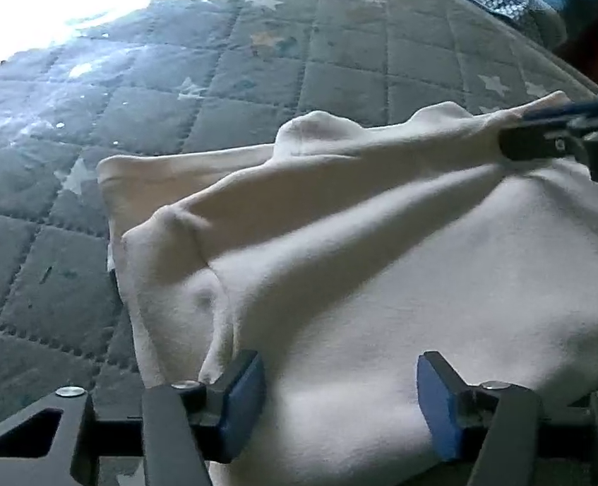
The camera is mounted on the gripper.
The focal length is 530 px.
Give the depth of the point at x=530, y=137 relative to the camera. Reply in plain English.
Roughly 0.224 metres from the viewpoint.
What's the range from the camera to the point at x=135, y=267? Reply in plain English.
It's 0.188 metres away.
Out of the point at x=332, y=315 and the point at x=502, y=102, which is closer in? Reply in plain English.
the point at x=332, y=315
